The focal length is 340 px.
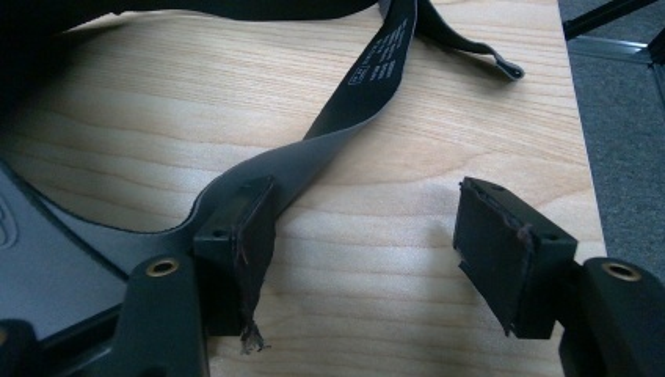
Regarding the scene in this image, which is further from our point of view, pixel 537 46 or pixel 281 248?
pixel 537 46

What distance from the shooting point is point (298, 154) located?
95mm

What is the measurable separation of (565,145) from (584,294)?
3.39 inches

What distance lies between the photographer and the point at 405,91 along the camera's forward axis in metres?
0.14

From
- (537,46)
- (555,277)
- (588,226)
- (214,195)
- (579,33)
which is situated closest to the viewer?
(555,277)

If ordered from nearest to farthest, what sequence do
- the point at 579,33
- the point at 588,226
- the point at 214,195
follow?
the point at 214,195 → the point at 588,226 → the point at 579,33

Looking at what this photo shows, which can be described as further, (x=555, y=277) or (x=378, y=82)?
(x=378, y=82)

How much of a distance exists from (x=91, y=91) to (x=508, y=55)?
0.18 m

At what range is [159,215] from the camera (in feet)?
0.37

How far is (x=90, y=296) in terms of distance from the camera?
0.08m

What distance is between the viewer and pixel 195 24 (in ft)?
0.54

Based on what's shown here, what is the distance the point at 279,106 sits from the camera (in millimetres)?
138

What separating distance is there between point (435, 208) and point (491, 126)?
44mm

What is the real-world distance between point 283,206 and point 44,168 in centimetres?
9.0

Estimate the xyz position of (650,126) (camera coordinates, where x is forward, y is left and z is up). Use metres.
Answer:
(0.904, -0.848, 0.164)

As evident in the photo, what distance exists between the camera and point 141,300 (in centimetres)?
5.6

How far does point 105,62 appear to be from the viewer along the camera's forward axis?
5.93 inches

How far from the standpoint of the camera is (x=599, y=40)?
107.0 cm

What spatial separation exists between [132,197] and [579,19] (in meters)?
1.30

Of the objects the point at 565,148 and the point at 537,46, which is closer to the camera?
the point at 565,148

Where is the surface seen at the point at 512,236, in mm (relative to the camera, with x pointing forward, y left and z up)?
(70, -37, -10)

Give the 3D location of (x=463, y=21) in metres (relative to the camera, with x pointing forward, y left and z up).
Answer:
(0.164, -0.064, 0.081)
